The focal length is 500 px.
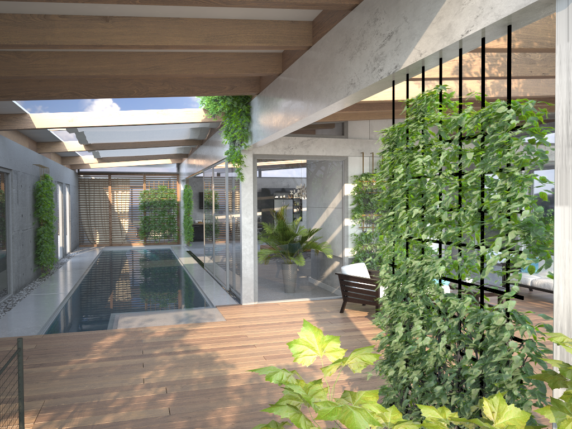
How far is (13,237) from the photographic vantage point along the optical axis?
9782 mm

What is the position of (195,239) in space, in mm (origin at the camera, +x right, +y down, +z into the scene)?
(-4175, 1150, 22923)

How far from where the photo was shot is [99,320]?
315 inches

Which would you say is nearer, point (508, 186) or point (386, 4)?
point (508, 186)

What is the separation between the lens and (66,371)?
209 inches

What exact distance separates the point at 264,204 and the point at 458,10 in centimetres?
629

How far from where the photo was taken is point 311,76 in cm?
510

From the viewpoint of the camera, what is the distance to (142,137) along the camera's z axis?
1230 centimetres

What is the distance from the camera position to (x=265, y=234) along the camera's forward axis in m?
8.84

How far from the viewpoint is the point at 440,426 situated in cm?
159

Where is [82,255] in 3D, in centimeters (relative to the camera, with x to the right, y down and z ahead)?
(-701, 142, 1710)

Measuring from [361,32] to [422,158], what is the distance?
1.37 metres

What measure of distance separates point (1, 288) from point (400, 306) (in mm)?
8255

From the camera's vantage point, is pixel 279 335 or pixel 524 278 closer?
pixel 279 335

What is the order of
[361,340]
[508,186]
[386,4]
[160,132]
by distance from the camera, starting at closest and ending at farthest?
[508,186]
[386,4]
[361,340]
[160,132]

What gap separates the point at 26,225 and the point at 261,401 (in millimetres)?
8543

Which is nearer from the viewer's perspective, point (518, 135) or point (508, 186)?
point (508, 186)

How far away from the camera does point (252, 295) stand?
8738mm

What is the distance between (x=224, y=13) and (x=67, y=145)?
31.6 ft

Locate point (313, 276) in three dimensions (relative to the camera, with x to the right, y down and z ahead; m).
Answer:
(0.50, 1.14, 9.12)

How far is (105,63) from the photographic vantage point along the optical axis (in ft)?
18.4

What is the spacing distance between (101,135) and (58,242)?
5.66 metres

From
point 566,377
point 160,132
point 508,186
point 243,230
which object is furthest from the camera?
point 160,132
